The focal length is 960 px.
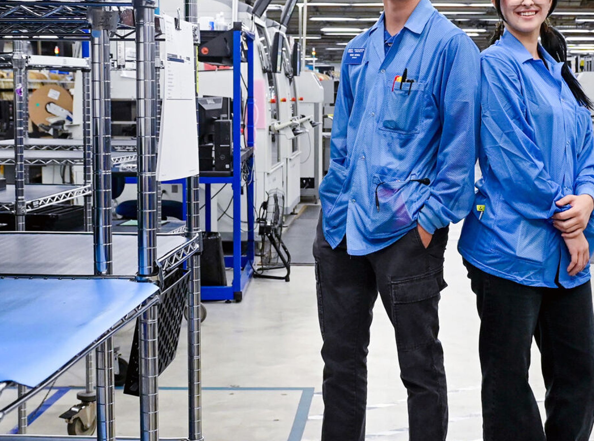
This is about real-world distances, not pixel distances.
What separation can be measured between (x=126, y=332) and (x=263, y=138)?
2767 millimetres

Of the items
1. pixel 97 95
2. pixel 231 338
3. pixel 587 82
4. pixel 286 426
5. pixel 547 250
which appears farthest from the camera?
pixel 587 82

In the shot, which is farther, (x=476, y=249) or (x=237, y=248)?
(x=237, y=248)

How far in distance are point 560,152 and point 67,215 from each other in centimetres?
352

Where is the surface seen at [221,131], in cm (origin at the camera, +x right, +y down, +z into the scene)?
(-49, -58, 616)

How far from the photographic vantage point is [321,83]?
49.9ft

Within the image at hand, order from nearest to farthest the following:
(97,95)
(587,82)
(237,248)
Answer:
(97,95) → (237,248) → (587,82)

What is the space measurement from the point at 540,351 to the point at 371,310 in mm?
574

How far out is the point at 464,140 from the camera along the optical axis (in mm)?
2829

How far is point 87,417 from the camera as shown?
12.3 ft

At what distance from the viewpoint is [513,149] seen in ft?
9.37

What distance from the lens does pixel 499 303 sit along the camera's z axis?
115 inches

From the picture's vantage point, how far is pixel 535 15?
9.56 feet

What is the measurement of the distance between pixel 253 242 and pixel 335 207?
464 centimetres

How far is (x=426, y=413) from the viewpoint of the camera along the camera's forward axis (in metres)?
3.05

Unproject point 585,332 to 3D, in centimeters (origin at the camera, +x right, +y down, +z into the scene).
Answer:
(88, 34, 300)

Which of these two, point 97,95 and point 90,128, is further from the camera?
point 90,128

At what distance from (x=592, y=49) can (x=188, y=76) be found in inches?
1141

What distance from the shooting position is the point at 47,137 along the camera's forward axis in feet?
29.6

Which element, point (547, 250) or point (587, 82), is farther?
point (587, 82)

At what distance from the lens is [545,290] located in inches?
117

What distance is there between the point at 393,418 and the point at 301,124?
7.69m

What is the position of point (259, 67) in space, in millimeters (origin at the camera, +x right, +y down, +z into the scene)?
(-321, -1314, 8215)
